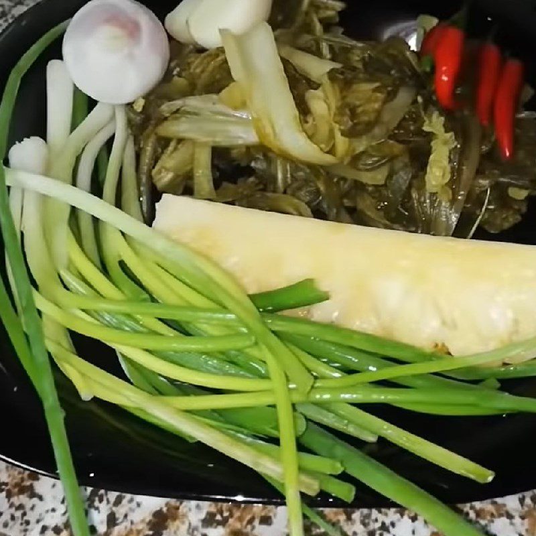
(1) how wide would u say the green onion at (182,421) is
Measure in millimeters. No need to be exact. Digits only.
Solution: 7
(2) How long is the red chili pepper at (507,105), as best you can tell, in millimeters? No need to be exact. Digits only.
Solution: 50
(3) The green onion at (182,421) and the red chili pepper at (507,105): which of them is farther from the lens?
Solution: red chili pepper
